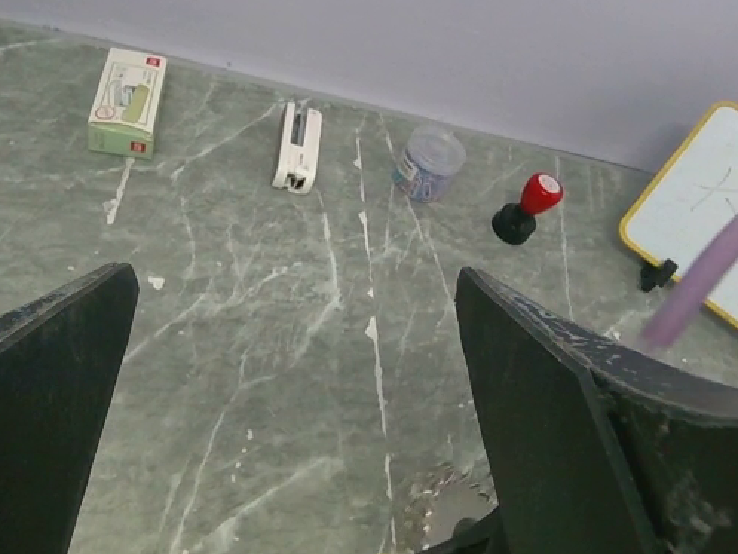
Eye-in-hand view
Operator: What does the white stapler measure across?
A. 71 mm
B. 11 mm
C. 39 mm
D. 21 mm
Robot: C.
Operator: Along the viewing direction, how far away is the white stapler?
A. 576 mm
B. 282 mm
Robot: A.
